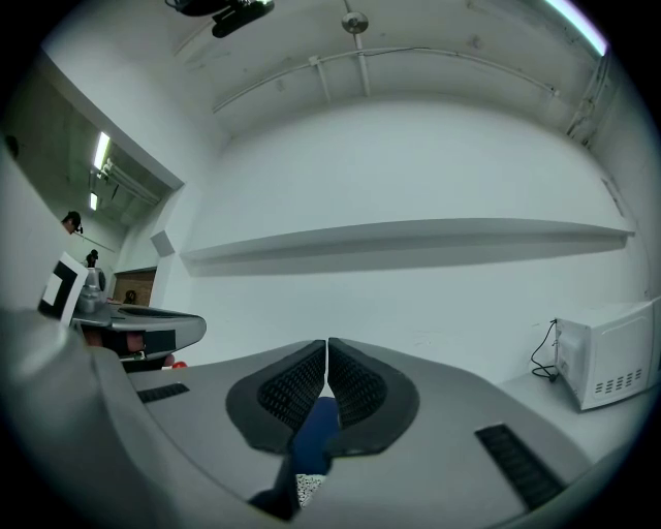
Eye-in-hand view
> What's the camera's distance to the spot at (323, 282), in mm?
798
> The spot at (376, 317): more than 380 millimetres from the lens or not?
yep
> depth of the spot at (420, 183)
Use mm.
652
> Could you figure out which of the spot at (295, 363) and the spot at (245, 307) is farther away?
spot at (245, 307)
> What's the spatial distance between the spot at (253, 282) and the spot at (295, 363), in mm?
948
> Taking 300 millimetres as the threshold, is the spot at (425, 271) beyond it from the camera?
yep
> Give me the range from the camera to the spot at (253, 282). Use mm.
901
